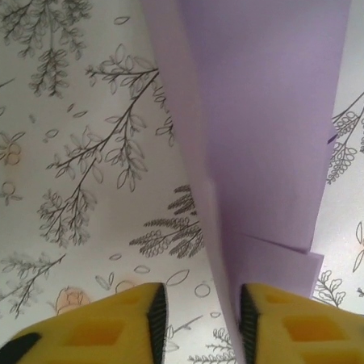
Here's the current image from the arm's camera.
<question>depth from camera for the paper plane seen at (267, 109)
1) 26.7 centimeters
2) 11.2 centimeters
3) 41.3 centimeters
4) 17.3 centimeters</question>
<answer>2)</answer>
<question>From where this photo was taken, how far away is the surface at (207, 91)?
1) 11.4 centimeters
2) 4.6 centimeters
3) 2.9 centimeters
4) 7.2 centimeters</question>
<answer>1)</answer>
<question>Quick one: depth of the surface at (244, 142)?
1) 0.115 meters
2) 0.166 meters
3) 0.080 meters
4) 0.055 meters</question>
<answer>1)</answer>
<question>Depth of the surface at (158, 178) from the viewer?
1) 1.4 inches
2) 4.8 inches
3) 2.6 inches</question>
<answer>2)</answer>
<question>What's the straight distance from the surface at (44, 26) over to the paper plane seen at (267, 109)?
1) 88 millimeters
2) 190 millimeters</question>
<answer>1)</answer>
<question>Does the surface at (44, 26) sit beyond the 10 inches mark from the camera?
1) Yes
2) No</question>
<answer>2)</answer>
